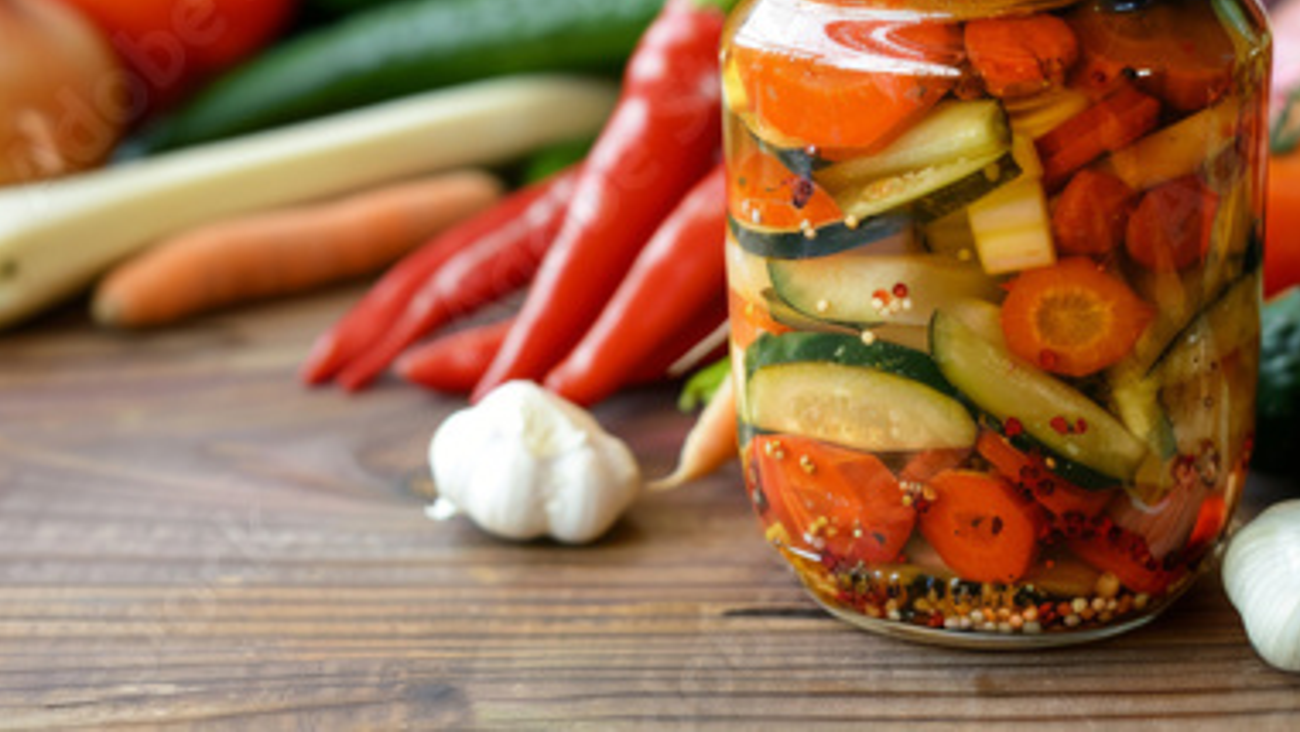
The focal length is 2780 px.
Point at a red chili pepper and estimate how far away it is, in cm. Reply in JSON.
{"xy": [631, 172], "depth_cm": 52.4}
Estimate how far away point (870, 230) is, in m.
0.408
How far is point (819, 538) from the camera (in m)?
0.426
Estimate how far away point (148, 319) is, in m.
0.571
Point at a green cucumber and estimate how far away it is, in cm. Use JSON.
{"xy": [446, 39], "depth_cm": 64.3}
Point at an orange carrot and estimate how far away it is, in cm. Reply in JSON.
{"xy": [285, 251], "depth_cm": 58.6}
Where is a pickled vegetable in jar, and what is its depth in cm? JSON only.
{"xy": [997, 210], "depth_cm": 40.2}
